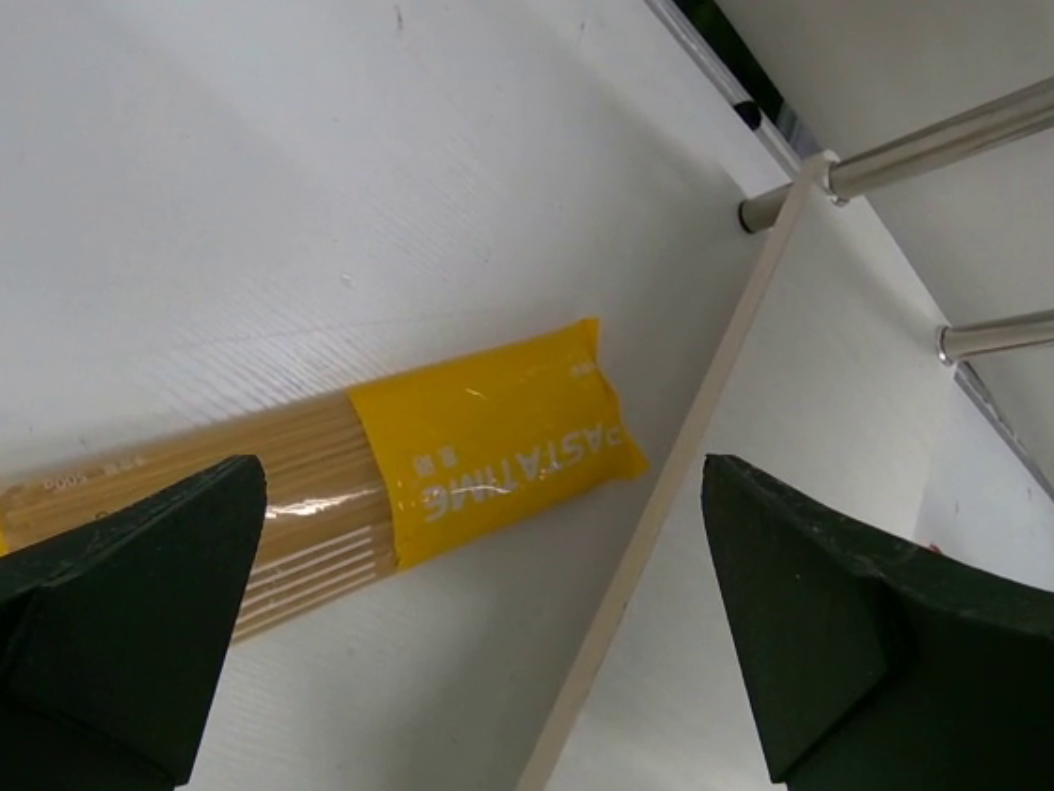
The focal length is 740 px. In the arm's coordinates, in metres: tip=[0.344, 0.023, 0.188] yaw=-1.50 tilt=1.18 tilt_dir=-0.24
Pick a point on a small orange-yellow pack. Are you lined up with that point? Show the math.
Small orange-yellow pack: at (466, 457)
Going straight down, the gripper lands at: (227, 501)
Offset right in the picture ≈ 0.097 m
Offset up in the picture ≈ 0.020 m
Picture right, in the arm's axes = (cos(yaw), sin(yaw)) = (cos(-1.50), sin(-1.50)) = (0.071, -0.997)
Picture up, in the arm's axes = (-sin(yaw), cos(yaw)) = (0.997, 0.071)
Move = offset right · picture right + offset up · picture up = 0.097 · (0.071, -0.997) + 0.020 · (0.997, 0.071) = (0.027, -0.095) m
New position = tip + move = (0.344, 0.023) + (0.027, -0.095) = (0.371, -0.072) m
Distance to move = √(0.027² + (-0.095)²) = 0.099 m
Lined up (within 0.02 m)? 0.099 ≥ 0.02, so no
